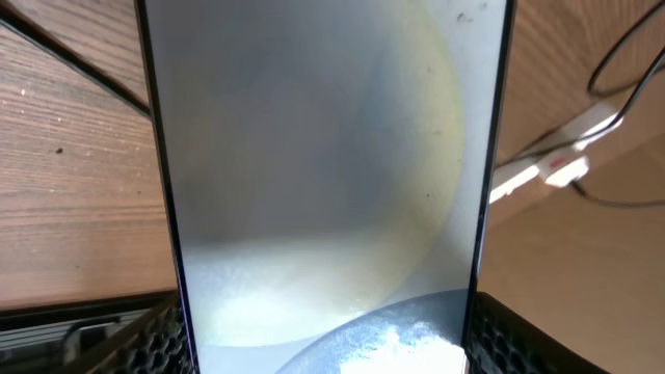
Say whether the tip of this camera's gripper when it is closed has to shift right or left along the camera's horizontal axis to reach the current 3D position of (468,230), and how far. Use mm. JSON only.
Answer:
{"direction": "right", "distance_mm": 31}

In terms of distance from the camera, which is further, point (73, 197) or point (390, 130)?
point (73, 197)

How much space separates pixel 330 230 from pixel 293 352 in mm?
35

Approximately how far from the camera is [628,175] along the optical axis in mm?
685

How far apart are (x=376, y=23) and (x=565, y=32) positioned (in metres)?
0.279

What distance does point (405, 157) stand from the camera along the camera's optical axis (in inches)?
2.63

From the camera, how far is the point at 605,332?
26.98 inches

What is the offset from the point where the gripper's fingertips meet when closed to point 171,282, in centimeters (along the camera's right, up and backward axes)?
(-19.1, -7.8, -30.5)

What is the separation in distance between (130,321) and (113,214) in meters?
0.210

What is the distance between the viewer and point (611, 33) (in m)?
0.282

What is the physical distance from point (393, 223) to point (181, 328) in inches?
2.22

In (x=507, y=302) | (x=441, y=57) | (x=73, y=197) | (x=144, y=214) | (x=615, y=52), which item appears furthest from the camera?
(x=507, y=302)

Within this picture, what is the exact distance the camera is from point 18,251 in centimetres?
24.6

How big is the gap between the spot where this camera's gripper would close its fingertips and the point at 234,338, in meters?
0.027

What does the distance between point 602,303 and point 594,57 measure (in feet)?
2.027

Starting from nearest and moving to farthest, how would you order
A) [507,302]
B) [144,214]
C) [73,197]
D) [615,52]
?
[73,197]
[144,214]
[615,52]
[507,302]

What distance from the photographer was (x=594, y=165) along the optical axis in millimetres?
683

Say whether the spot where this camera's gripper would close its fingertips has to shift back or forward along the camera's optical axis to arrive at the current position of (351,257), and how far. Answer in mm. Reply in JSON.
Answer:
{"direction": "back", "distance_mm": 22}

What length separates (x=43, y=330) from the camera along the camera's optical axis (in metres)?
0.338

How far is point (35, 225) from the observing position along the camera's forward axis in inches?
9.01

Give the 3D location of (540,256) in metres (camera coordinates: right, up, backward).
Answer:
(0.484, -0.159, -0.782)

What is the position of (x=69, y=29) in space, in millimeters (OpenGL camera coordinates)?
(-107, 64, -135)

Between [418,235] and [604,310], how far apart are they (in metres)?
0.855

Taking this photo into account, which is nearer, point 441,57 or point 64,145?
point 441,57

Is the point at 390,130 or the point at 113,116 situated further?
the point at 113,116

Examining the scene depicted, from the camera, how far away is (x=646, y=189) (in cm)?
66.6

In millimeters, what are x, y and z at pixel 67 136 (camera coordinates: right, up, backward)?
(-141, 27, -177)
